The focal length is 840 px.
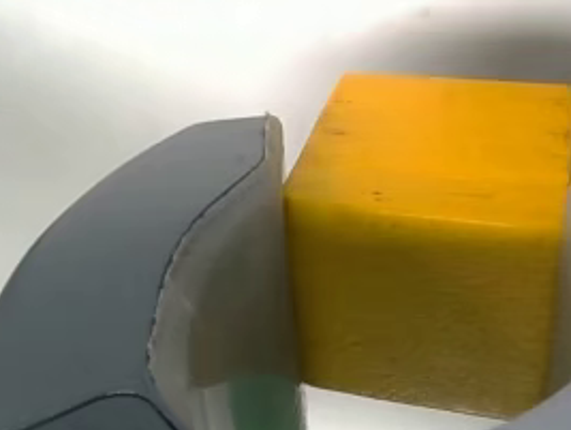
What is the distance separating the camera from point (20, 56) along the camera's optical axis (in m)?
0.264

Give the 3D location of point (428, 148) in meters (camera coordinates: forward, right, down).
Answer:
(0.126, 0.022, -0.010)

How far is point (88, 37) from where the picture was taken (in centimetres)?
25.4

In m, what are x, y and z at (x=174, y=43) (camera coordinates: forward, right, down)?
(0.249, -0.033, -0.051)

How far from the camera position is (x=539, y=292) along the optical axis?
111 millimetres

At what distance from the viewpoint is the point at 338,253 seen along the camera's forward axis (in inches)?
4.67

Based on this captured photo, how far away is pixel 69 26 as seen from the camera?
25.4cm

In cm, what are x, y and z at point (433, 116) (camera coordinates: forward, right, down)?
(13.3, 2.4, -1.6)

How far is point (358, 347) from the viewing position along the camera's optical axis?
0.126m

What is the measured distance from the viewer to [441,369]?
123mm

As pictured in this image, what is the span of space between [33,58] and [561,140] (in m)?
0.189

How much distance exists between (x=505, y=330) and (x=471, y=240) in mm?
15

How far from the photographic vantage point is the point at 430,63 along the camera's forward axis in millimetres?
236

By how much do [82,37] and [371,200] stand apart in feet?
0.541

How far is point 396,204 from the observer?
0.380 feet
